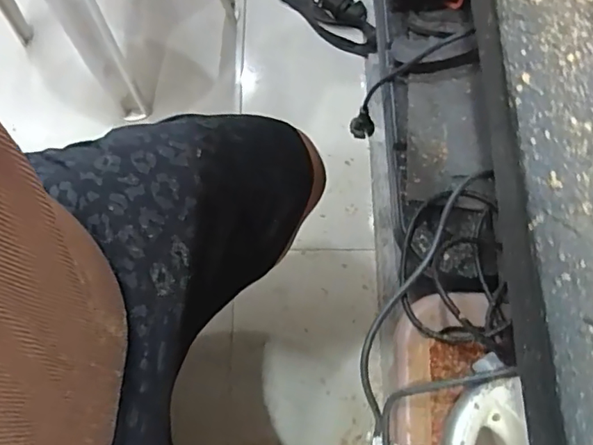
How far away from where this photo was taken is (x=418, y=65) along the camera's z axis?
598 mm

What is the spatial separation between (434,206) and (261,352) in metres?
0.472

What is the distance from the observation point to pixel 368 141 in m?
0.997

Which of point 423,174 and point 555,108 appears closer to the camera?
point 555,108

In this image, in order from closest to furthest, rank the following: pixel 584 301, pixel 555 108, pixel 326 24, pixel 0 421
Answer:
pixel 584 301, pixel 555 108, pixel 0 421, pixel 326 24

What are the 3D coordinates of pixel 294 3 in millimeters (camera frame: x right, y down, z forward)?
(-4, -477, 1138)

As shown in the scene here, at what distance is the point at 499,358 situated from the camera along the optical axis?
18.38 inches

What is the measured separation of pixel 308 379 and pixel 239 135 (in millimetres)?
497

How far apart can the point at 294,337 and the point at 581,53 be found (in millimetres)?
771

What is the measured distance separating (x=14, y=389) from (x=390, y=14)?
1.845 ft

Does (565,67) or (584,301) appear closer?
(584,301)

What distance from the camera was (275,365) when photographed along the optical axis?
2.995ft

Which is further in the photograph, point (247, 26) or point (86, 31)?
point (247, 26)

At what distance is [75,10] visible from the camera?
80.5 centimetres

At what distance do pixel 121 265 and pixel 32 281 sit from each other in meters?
0.190

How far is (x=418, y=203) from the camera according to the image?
0.578 m

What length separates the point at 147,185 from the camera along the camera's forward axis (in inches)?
21.02

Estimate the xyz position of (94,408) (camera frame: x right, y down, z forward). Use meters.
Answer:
(-0.159, 0.147, 0.421)

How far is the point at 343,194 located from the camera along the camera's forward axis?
100.2cm

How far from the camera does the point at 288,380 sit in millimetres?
908

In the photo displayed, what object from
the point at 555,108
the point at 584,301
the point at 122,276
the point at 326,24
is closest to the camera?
the point at 584,301

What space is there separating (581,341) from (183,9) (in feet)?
3.670

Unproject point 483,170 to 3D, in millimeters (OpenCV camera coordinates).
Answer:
(210, -58, 579)
